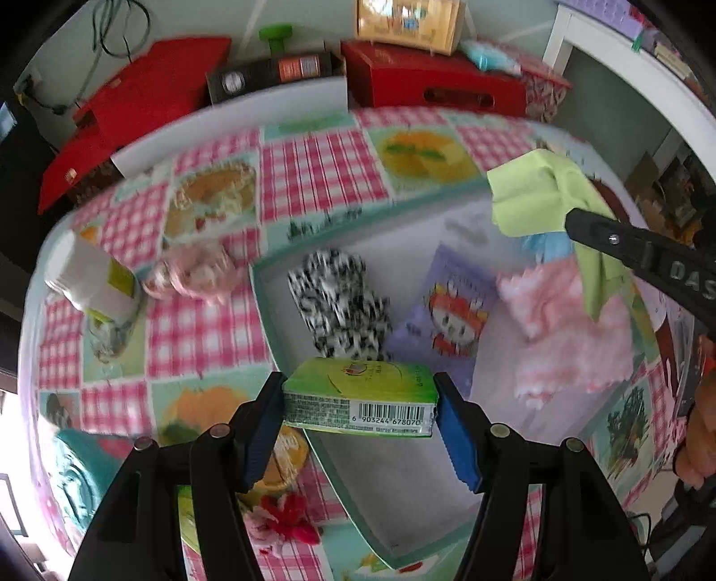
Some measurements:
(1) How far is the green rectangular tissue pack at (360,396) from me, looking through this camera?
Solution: 10.3 cm from the camera.
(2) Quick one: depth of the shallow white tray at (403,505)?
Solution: About 14.9 cm.
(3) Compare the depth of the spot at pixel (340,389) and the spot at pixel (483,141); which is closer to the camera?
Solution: The nearer one is the spot at pixel (340,389).
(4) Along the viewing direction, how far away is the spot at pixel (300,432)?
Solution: About 15.9 cm from the camera.
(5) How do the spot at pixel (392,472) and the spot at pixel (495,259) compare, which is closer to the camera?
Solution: The spot at pixel (392,472) sits closer.
